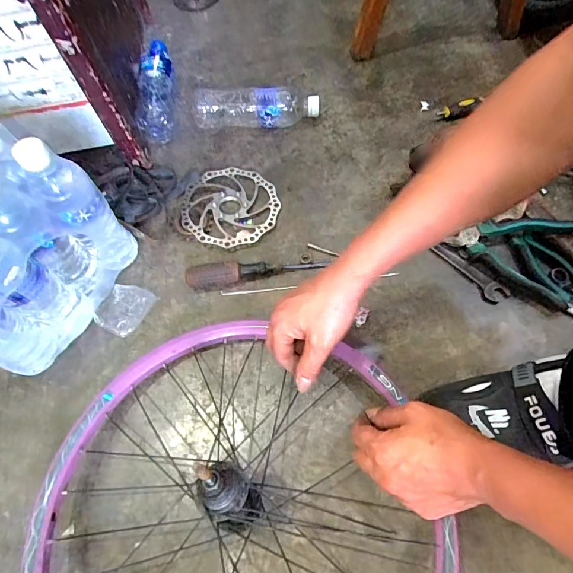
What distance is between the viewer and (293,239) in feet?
1.95

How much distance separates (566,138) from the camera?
0.29 m

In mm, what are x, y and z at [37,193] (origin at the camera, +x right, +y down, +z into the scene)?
(-271, -102, 430)

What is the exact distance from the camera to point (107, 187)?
653mm

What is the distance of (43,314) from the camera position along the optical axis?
47.5 centimetres

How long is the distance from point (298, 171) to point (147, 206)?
0.821ft

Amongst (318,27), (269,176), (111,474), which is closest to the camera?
(111,474)

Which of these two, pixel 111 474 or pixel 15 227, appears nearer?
pixel 15 227

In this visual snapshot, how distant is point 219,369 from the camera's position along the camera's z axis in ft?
1.70

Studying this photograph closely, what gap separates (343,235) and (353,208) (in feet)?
0.17

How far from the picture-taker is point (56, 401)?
513mm

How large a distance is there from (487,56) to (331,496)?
2.622 feet

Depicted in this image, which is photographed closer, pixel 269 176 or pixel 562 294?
pixel 562 294

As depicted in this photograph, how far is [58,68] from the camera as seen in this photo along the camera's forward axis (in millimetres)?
540

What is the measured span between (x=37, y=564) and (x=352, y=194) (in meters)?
0.59

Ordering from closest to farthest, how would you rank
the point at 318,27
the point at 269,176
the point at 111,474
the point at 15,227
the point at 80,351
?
the point at 15,227 → the point at 111,474 → the point at 80,351 → the point at 269,176 → the point at 318,27

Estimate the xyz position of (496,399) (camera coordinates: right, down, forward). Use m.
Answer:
(0.218, 0.117, 0.408)

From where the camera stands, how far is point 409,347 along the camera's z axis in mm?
512

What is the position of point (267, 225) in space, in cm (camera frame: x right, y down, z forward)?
(-2.8, -9.3, 60.0)

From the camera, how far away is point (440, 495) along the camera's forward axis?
1.108ft

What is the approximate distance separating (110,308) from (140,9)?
0.69 meters

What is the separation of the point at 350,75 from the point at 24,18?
508 mm
